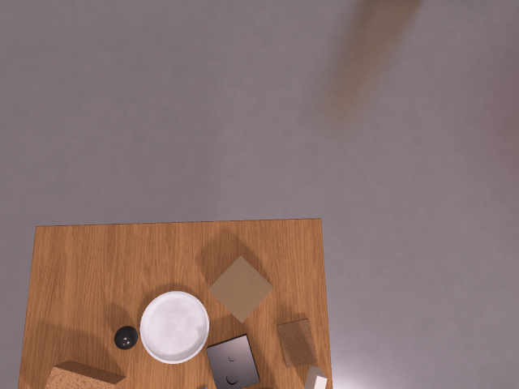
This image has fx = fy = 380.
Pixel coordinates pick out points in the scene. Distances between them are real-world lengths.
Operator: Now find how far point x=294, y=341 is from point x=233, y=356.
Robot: Approx. 11.9 centimeters
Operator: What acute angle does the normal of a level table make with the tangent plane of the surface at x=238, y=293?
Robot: Approx. 90 degrees
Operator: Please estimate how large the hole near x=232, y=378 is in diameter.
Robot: Approx. 2.1 centimeters
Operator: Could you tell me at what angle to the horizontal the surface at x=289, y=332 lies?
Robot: Approx. 0 degrees
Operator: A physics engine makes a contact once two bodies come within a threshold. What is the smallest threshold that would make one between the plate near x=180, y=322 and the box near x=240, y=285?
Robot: Approx. 2.9 centimeters
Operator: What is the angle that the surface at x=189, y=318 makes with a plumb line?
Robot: Approx. 90 degrees
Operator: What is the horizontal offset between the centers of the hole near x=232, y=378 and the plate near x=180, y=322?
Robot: Approx. 14.3 centimeters
